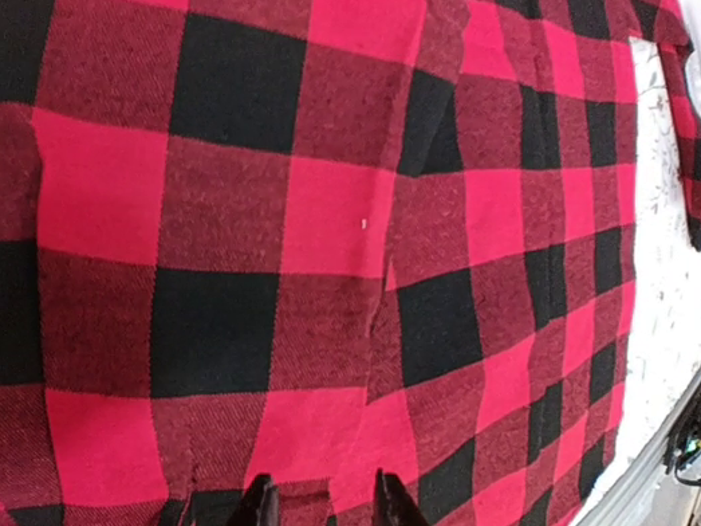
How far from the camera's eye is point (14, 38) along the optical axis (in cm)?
8.5

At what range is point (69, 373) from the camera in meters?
0.10

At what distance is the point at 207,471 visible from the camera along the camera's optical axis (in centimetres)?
13.1

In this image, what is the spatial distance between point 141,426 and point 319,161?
9.5 cm

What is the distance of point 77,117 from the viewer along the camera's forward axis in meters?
0.10

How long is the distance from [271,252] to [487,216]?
0.335 feet

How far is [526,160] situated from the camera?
202 mm

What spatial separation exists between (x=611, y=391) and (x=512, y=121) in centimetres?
21.6

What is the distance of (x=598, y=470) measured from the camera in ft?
0.97

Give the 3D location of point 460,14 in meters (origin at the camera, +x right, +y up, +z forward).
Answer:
(0.042, 0.092, 0.149)

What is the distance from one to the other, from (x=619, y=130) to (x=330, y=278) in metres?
0.23

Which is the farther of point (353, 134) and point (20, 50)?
point (353, 134)

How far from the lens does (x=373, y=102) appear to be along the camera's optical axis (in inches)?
5.61

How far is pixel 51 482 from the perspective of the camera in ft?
0.33

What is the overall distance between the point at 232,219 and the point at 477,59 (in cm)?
12.7

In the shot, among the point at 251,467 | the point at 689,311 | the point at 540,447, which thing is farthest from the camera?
the point at 689,311

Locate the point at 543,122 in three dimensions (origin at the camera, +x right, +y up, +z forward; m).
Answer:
(0.097, 0.069, 0.208)

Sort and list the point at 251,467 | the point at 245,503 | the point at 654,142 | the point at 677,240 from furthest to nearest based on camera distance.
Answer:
the point at 677,240, the point at 654,142, the point at 251,467, the point at 245,503

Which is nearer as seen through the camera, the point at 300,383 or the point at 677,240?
the point at 300,383

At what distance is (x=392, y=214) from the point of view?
0.509 feet

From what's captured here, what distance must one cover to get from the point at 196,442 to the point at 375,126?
0.12 m

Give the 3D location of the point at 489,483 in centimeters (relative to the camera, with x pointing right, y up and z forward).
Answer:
(7.4, -11.5, 21.3)
